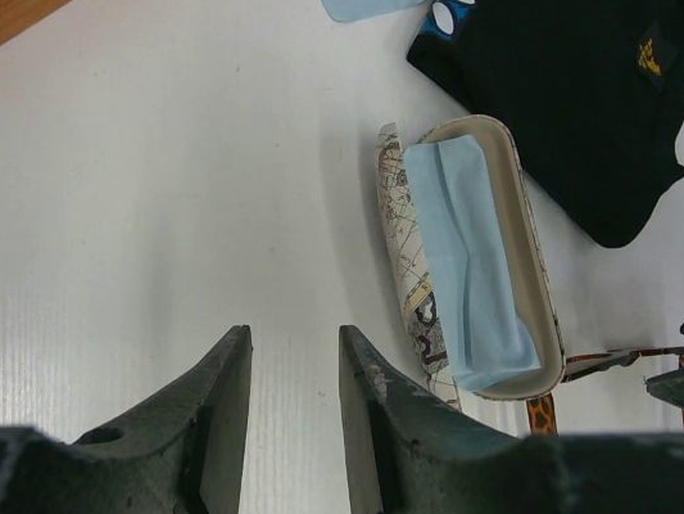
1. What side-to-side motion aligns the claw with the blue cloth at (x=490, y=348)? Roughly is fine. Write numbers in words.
right four inches
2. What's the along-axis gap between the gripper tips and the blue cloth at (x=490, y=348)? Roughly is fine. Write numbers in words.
two inches
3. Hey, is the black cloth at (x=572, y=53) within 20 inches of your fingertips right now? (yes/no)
yes
